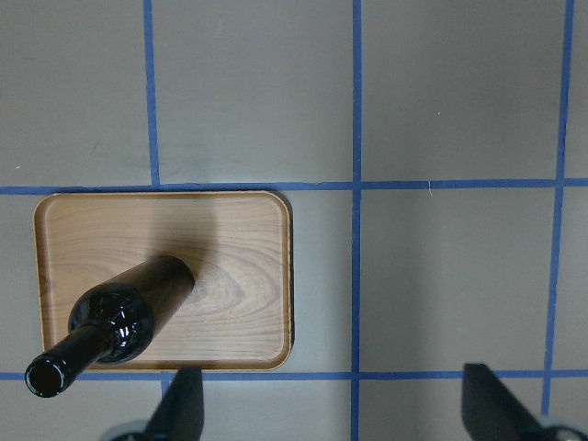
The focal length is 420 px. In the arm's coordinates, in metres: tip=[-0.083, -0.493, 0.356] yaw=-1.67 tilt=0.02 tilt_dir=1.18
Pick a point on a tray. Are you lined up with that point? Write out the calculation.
Tray: at (233, 325)
Going straight down, the gripper lands at: (313, 239)
Offset right in the picture ~ -0.100 m
Offset up in the picture ~ -0.108 m
Picture right, in the arm's axes = (cos(yaw), sin(yaw)) = (cos(-1.67), sin(-1.67)) = (-0.099, -0.995)
Picture up, in the arm's axes = (-sin(yaw), cos(yaw)) = (0.995, -0.099)
Move = offset right * picture right + offset up * picture up = -0.100 * (-0.099, -0.995) + (-0.108) * (0.995, -0.099) = (-0.098, 0.110) m
Target = tip + move = (-0.083, -0.493) + (-0.098, 0.110) = (-0.181, -0.383) m
Length of the move = sqrt((-0.098)**2 + 0.110**2) = 0.147 m
Lined up (within 0.02 m)? 0.147 >= 0.02, so no
